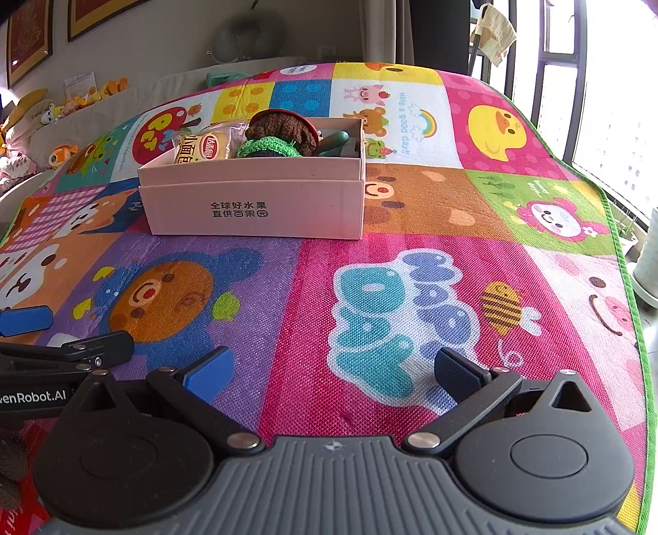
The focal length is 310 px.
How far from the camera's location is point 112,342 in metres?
0.135

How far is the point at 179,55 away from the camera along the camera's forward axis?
1011mm

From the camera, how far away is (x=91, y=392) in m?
0.064

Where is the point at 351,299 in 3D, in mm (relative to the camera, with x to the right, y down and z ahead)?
(11, 13, 194)

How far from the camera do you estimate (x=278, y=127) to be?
26.3 centimetres

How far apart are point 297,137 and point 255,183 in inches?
2.83

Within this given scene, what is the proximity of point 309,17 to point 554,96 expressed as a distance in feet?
7.907

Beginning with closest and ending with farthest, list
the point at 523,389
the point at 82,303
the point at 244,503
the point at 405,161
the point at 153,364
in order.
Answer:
the point at 244,503
the point at 523,389
the point at 153,364
the point at 82,303
the point at 405,161

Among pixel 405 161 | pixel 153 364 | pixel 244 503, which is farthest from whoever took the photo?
pixel 405 161

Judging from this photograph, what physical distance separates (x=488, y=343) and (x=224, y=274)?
0.183 metres

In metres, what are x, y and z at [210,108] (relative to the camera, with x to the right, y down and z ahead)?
(-0.219, -0.300, 0.449)

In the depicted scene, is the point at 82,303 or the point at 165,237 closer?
the point at 82,303

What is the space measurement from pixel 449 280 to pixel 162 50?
1633mm

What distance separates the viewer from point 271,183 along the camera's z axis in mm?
221

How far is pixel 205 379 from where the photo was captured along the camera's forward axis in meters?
0.100

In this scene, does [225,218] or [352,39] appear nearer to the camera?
[225,218]

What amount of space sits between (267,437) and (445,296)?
0.460ft

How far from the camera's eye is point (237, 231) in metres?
0.249

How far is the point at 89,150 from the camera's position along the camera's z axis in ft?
1.516

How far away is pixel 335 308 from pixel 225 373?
0.086m

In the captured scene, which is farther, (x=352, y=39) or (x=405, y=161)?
(x=352, y=39)

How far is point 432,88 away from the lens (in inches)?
17.42

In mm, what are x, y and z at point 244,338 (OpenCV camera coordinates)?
(-52, 34, 168)
